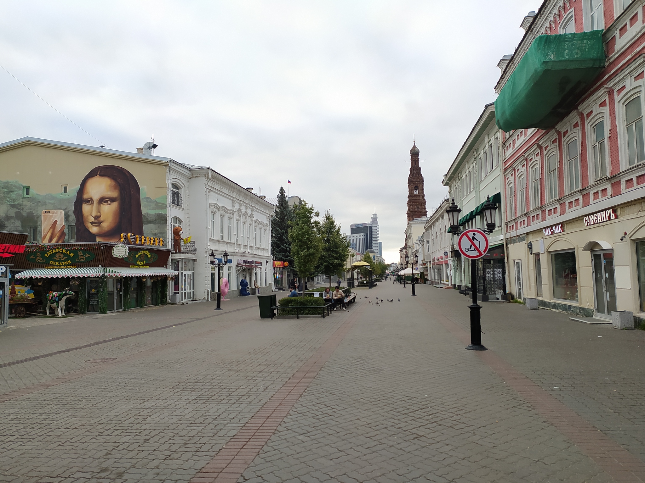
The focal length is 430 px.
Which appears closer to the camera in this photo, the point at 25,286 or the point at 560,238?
the point at 560,238

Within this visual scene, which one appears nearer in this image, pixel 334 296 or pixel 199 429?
pixel 199 429

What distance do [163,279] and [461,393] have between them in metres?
24.9

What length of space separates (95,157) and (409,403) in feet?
91.6

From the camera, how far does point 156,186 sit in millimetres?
28594

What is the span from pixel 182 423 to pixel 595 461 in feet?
14.4

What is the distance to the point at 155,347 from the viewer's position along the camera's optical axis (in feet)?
36.5

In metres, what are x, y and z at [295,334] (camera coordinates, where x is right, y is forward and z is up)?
(-0.78, 12.61, -2.74)

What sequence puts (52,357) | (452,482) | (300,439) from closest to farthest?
(452,482), (300,439), (52,357)

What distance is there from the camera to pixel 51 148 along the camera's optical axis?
90.8ft

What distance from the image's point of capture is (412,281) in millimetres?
35812

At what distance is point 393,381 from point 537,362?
9.89 ft

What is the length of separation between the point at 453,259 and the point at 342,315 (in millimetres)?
27743

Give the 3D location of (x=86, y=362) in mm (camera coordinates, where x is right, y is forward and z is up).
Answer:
(-5133, 9320, -2637)

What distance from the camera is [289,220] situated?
53.4 m

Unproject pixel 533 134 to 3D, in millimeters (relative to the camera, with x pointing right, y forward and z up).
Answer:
(9444, 19250, 4796)

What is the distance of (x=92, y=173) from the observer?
2739cm

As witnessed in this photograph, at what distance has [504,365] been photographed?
7762mm

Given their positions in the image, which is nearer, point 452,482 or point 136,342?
point 452,482

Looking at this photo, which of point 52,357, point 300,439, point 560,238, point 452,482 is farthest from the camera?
point 560,238

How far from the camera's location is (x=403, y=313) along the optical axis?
62.1 feet

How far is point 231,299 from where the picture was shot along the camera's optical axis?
33.3m

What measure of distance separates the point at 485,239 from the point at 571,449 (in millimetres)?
6108
